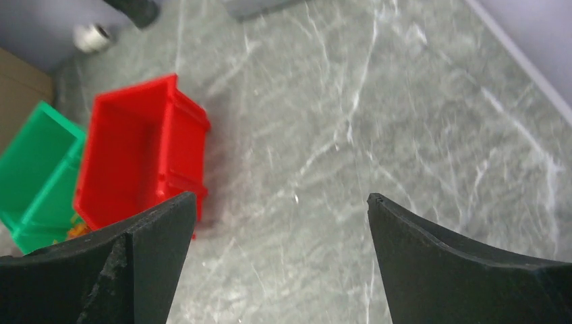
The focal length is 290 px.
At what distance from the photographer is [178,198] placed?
12.9cm

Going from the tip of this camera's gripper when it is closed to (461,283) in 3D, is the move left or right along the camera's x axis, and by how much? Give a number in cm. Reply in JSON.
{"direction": "right", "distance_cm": 4.5}

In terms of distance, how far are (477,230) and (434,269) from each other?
0.223 m

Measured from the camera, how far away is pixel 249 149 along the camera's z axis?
1.176 ft

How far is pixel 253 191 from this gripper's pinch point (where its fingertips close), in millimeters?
195

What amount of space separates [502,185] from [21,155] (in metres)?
0.569

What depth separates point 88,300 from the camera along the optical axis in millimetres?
71

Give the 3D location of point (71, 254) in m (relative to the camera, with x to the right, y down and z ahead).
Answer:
(-0.052, 0.022, 0.069)

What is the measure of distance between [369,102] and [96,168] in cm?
32.2

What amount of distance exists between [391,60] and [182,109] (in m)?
0.244

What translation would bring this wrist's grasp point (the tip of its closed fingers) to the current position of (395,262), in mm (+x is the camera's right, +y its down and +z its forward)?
(44, 19, -41)

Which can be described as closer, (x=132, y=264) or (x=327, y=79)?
(x=132, y=264)

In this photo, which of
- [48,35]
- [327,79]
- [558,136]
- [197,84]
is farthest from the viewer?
[48,35]

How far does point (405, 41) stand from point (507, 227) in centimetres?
22.1

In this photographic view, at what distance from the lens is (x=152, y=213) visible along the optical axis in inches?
4.27

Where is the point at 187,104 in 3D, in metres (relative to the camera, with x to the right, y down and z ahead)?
(-0.121, -0.065, 0.339)

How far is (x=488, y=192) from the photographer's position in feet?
0.870

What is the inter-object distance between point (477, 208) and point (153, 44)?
509 mm

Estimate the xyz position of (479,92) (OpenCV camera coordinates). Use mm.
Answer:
(191, -70, 295)

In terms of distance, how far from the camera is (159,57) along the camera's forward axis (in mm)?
464

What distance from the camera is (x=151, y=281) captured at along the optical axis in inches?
4.01

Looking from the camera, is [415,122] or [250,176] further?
[250,176]

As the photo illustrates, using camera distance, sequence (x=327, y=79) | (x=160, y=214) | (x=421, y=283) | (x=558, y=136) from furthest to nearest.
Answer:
(x=327, y=79) > (x=558, y=136) > (x=160, y=214) > (x=421, y=283)

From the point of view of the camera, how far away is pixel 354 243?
0.288 meters

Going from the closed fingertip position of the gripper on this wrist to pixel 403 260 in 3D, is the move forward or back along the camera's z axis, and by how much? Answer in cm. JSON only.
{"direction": "back", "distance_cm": 4.9}

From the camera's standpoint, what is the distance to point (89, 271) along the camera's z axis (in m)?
0.071

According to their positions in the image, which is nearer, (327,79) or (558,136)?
(558,136)
